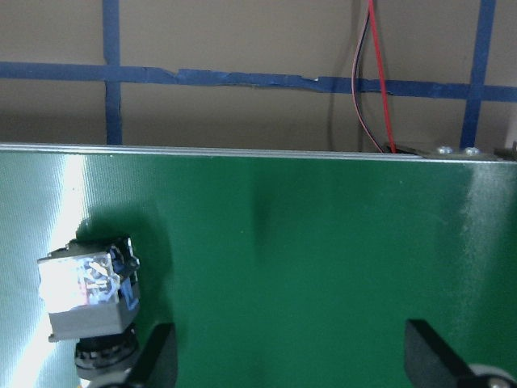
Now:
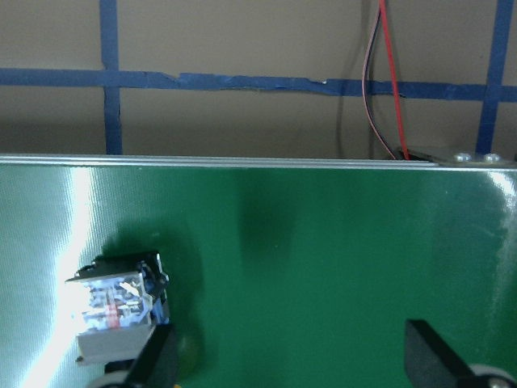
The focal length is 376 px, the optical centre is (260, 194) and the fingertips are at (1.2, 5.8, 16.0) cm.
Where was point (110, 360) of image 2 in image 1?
[80, 337]
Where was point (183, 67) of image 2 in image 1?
[182, 63]
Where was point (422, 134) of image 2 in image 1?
[408, 130]
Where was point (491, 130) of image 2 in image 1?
[474, 127]
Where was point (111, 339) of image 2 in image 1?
[80, 317]
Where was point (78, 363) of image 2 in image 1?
[50, 339]
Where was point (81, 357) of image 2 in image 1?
[53, 334]
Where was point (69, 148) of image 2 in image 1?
[67, 138]
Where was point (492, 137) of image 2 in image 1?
[475, 133]
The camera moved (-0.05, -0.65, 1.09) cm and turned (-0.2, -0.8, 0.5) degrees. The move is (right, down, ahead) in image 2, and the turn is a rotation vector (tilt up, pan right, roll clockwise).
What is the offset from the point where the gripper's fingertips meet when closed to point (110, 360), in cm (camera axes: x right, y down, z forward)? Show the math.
In image 1: (80, 337)
Lens distortion: small
Corrected for the turn = (80, 337) rotated by (0.2, 0.8, -0.5) degrees = (88, 336)
Parallax in y = 336 - 360 = -24 px
Pixels from centre = 336 - 194 = 142 px
Depth = (focal length * move down - pixels from centre * move ahead) / parallax = (376 * (-0.65) - 142 * 1.09) / (-24) = (-244.4 - 154.78) / (-24) = -399.18 / (-24) = 16.6 cm
Right of the camera = (x - centre x) * depth / focal length = (110 - 260) * 16.6 / 376 = -6.6 cm
Down from the camera = (y - centre y) * depth / focal length = (360 - 194) * 16.6 / 376 = 7.3 cm
From the fingertips = (right, down, depth) - fingertips = (-6.6, 7.3, 16.6) - (1.2, 5.8, 16.0) = (-7.8, 1.5, 0.6) cm
Between the fingers? no
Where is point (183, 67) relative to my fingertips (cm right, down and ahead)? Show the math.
In image 1: (182, 63)
Lens distortion: small
Corrected for the turn = (182, 63) rotated by (0.2, 0.8, -0.5) degrees = (186, 63)
Parallax in y = 63 - 67 = -4 px, too small to triangulate
Depth: about 22.8 cm
Right of the camera = (x - centre x) * depth / focal length = (183 - 260) * 22.8 / 376 = -4.7 cm
Down from the camera = (y - centre y) * depth / focal length = (67 - 194) * 22.8 / 376 = -7.7 cm
From the fingertips = (right, down, depth) - fingertips = (-4.7, -7.7, 22.8) - (1.2, 5.8, 16.0) = (-5.9, -13.5, 6.8) cm
Between the fingers? no
